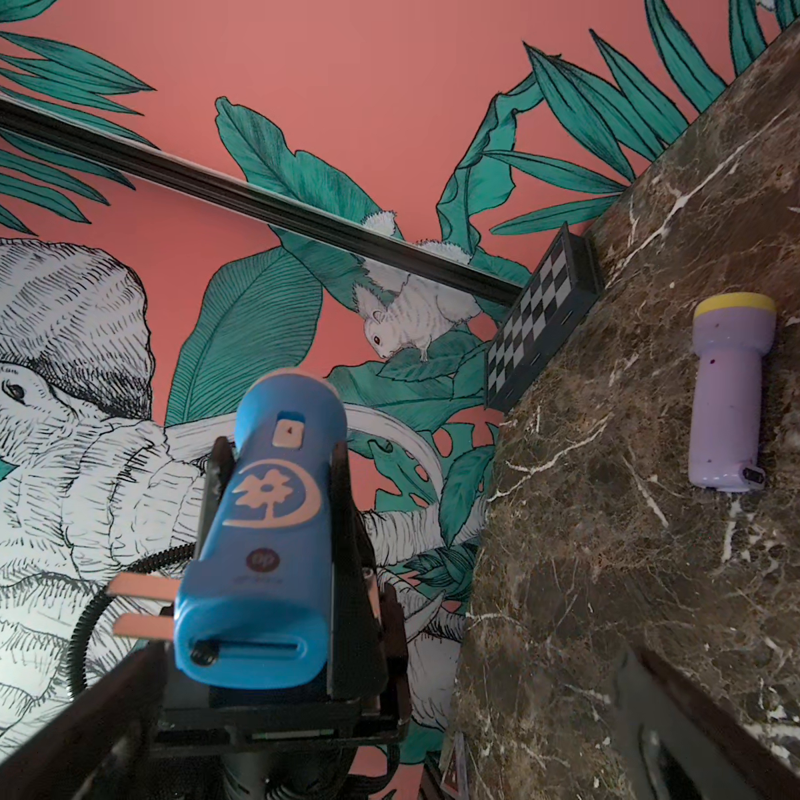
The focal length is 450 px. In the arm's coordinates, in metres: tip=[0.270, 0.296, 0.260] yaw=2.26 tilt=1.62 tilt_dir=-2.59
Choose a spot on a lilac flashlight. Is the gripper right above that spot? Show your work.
Lilac flashlight: pixel (733, 318)
Spot straight below the gripper: right of the picture
Offset right in the picture: about 0.112 m, ignoring height (the point only appears left of the landing spot because of the viewpoint)
Offset up in the picture: about 0.225 m
Picture right, in the arm's axes = (cos(yaw), sin(yaw)) = (cos(2.26), sin(2.26)) = (-0.636, 0.772)
Picture up, in the arm's axes = (-sin(yaw), cos(yaw)) = (-0.772, -0.636)
Move = offset right * picture right + offset up * picture up = 0.112 * (-0.636, 0.772) + 0.225 * (-0.772, -0.636) = (-0.245, -0.057) m
New position = tip + move = (0.270, 0.296) + (-0.245, -0.057) = (0.025, 0.239) m
Length of the move = sqrt((-0.245)^2 + (-0.057)^2) = 0.252 m
Lined up (within 0.02 m)? 0.252 >= 0.02, so no
